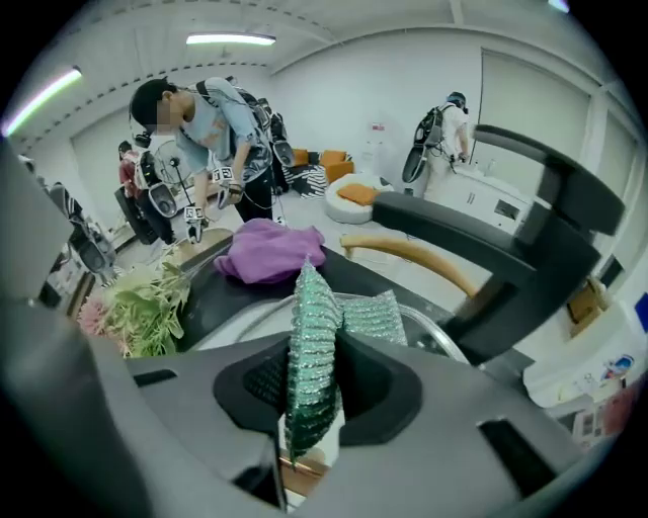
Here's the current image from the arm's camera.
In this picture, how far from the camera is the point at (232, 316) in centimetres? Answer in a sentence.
The depth is 16.8 centimetres.
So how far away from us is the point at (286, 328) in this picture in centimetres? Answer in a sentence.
That's 16.2 centimetres.
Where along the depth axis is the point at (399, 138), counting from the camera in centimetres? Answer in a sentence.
The point at (399, 138) sits about 179.8 centimetres away.
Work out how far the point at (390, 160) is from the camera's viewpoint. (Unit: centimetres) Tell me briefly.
Roughly 202.9 centimetres from the viewpoint.
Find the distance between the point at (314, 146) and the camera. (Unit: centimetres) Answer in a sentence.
That's 281.6 centimetres.
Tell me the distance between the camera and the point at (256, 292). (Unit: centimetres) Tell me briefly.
18.9 centimetres, roughly.
